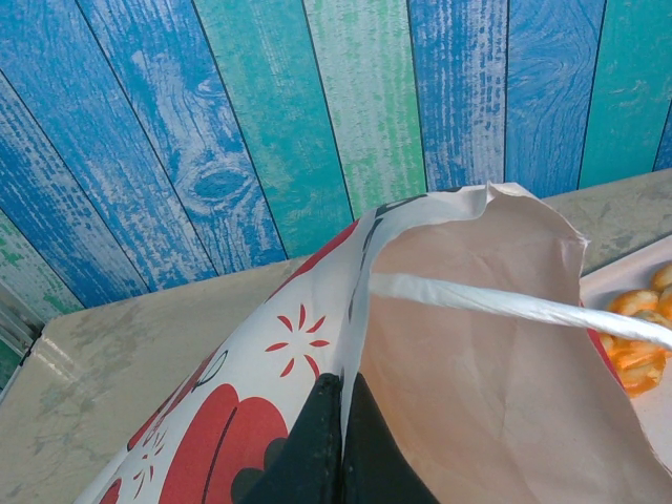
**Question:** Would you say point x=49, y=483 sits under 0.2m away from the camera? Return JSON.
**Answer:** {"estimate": false}

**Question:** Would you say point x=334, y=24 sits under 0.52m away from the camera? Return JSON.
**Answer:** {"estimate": true}

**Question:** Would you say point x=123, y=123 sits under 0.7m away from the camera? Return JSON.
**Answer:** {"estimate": true}

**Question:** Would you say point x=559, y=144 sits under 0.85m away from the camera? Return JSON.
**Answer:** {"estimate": true}

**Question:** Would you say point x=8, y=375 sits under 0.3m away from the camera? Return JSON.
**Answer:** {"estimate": false}

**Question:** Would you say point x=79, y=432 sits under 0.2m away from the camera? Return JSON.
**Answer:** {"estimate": false}

